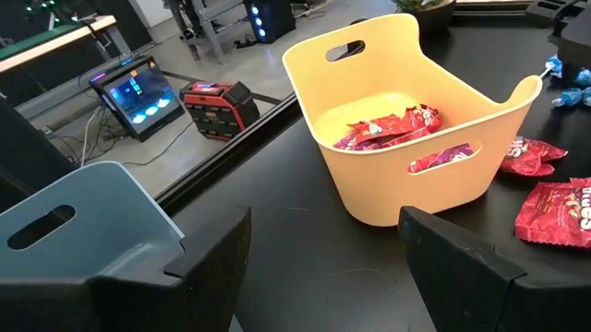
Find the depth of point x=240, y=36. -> Around 356 centimetres
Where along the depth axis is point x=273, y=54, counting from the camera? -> Around 303 centimetres
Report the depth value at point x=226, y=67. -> Around 311 centimetres
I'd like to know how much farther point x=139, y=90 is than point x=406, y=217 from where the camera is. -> Around 227 centimetres
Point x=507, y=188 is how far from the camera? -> Around 30 centimetres
